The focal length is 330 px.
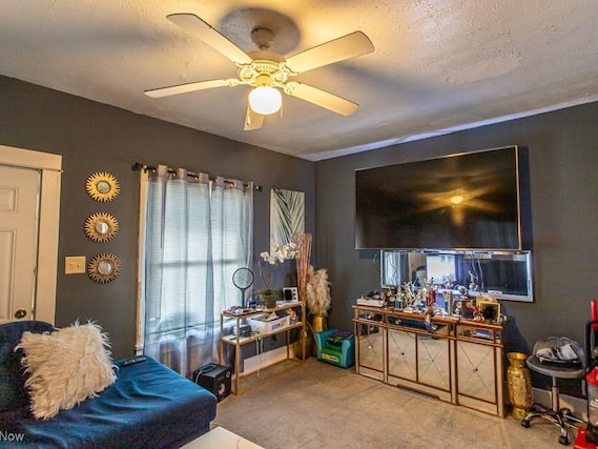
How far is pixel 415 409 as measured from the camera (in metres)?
2.80

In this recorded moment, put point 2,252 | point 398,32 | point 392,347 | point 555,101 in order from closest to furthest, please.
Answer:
1. point 398,32
2. point 2,252
3. point 555,101
4. point 392,347

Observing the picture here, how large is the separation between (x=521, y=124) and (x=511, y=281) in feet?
4.61

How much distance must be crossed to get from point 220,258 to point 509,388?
8.96ft

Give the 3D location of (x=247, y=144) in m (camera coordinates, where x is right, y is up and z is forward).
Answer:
(-0.58, 0.90, 3.76)

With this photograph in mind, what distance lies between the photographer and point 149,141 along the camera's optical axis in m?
2.96

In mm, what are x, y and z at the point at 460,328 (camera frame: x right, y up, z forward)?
(1411, -907, 2902)

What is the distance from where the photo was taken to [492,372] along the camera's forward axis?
2.71 m

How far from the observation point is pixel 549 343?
8.85 ft

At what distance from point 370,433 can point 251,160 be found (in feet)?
9.29

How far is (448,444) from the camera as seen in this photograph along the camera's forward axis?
2.31m

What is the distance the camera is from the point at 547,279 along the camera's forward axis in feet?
9.23

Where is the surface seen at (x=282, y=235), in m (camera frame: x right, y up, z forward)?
(-0.20, -0.13, 4.06)

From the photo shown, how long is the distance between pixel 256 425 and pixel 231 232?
175cm

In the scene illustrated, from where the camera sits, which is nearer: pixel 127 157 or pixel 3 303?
pixel 3 303

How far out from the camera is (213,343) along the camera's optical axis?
10.6 feet

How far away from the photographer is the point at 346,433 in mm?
2432

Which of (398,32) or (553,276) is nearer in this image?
(398,32)

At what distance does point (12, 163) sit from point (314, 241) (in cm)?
318

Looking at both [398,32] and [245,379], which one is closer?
[398,32]

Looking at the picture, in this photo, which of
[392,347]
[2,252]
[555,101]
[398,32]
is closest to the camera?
[398,32]

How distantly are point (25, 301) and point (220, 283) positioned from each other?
1.50 metres

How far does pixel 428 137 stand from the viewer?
3.56 m
